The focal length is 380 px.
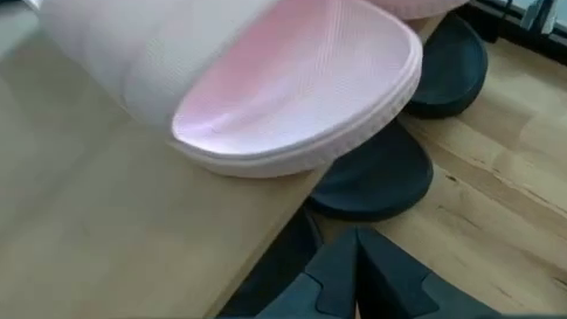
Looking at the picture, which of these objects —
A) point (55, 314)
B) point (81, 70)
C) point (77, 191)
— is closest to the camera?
point (55, 314)

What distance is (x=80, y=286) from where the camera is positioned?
16.1 centimetres

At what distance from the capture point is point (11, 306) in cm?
16.3

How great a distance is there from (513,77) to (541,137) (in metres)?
0.061

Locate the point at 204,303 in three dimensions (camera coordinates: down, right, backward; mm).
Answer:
(55, -30, -146)

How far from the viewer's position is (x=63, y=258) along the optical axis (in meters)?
0.167

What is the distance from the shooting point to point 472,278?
251mm

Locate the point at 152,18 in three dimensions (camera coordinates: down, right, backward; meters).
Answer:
(-0.051, -0.047, -0.144)

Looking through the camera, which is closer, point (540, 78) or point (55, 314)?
point (55, 314)

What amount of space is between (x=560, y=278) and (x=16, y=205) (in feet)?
1.054

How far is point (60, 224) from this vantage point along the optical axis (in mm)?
175

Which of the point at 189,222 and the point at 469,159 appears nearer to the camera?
the point at 189,222

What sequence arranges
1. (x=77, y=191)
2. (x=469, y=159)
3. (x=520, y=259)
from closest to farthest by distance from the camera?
1. (x=77, y=191)
2. (x=520, y=259)
3. (x=469, y=159)

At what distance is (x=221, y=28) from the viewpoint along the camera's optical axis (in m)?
0.138

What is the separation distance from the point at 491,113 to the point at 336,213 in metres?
0.158

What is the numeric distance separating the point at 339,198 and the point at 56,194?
178 millimetres

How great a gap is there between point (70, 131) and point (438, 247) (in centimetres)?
24.2

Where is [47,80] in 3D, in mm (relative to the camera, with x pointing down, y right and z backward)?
(-42, -125, -216)

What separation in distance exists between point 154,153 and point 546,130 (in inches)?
11.49

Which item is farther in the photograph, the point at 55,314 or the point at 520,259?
the point at 520,259

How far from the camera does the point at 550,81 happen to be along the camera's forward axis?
304 mm

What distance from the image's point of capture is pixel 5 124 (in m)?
0.206

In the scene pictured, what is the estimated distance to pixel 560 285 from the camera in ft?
0.773
